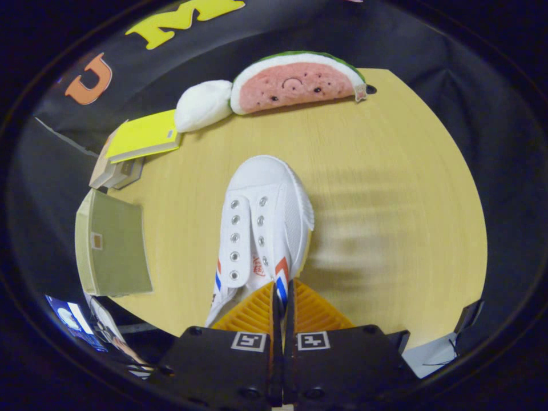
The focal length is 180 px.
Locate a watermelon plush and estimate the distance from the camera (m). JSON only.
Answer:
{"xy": [295, 84], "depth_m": 0.278}

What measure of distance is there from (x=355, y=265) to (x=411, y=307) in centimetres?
13.0

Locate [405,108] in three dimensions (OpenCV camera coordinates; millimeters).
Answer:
(285, -252, 270)

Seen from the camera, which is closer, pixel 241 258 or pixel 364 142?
pixel 241 258

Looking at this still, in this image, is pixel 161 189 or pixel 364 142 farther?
pixel 161 189

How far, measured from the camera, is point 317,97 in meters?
0.309

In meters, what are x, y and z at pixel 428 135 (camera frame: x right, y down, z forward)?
(0.301, -0.164, 0.237)

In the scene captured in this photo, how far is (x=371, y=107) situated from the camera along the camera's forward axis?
29.6cm

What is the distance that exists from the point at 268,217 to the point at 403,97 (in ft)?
1.520

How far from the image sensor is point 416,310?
0.536ft

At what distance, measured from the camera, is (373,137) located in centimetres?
27.5

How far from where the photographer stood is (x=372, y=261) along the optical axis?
21.8 centimetres

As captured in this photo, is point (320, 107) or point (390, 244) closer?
point (390, 244)

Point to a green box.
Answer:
(113,244)

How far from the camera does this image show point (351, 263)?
0.227 meters

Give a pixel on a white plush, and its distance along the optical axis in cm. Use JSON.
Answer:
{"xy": [203, 105], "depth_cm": 33.2}

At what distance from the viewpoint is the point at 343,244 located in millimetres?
240

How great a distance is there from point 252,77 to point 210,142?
0.200 metres

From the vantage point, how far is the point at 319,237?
0.833 feet
